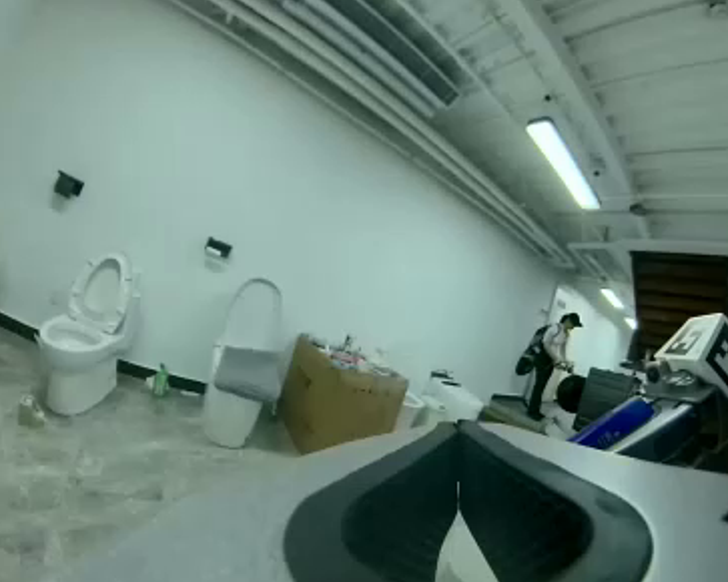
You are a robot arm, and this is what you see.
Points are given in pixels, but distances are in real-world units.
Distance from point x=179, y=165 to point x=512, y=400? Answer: 463 centimeters
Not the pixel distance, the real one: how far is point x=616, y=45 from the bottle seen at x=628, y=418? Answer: 201 centimeters
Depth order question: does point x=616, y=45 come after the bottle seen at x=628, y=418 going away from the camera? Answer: yes
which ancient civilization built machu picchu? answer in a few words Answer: the inca
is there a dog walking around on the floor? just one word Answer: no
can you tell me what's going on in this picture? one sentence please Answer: a gripper is in the foreground of a white-walled room with toilets along the wall, a full cardboard box, and a person in a dark cap standing in the background.
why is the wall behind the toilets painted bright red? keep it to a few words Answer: it isn't red, it's white
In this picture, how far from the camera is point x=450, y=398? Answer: 279 centimeters
